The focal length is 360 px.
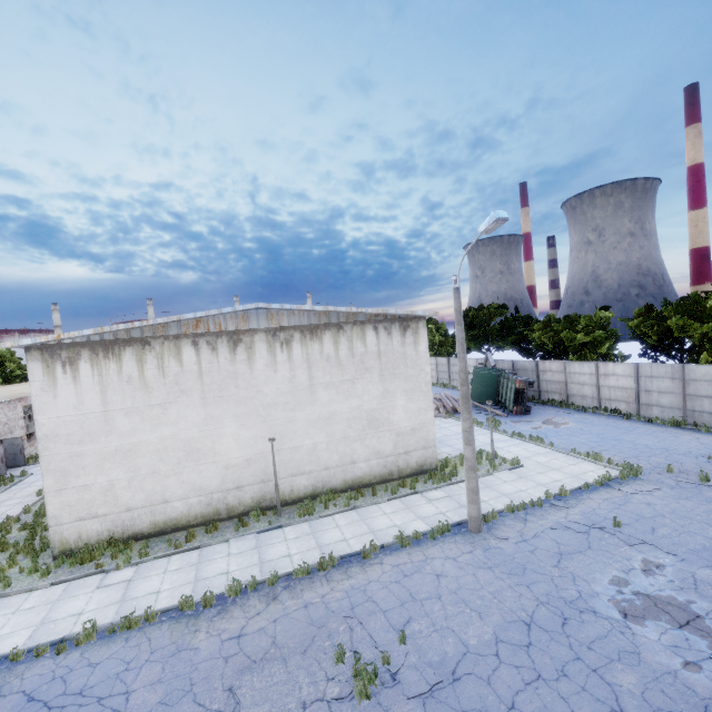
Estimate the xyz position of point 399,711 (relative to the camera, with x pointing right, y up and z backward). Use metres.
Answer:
(0.83, -6.72, -6.73)

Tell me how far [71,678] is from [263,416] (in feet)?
29.8

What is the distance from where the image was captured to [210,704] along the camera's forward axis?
723 cm

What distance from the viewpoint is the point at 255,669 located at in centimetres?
784

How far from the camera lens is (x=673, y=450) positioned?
18.2m

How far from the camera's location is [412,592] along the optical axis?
9.87m

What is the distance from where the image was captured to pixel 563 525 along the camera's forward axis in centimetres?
1233

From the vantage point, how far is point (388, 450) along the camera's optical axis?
1745 cm

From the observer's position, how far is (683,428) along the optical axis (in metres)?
21.3

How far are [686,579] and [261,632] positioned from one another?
11.2 m

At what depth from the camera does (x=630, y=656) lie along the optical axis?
7.42 metres

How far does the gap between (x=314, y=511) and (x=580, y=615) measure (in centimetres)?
971

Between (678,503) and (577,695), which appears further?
(678,503)

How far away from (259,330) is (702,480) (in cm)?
1937

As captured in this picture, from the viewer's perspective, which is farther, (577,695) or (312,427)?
(312,427)

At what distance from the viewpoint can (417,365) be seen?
17.9 metres

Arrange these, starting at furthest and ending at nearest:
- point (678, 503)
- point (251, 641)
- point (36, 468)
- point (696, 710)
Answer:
point (36, 468) > point (678, 503) > point (251, 641) > point (696, 710)

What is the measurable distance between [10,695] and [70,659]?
42.0 inches

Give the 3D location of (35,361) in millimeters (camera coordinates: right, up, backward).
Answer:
(-11657, -182, -12930)

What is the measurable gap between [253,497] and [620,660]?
42.0ft

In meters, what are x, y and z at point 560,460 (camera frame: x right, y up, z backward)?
(10.50, -5.35, -18.31)

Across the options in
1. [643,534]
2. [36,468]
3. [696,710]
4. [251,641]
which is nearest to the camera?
[696,710]

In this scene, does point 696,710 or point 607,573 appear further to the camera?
point 607,573
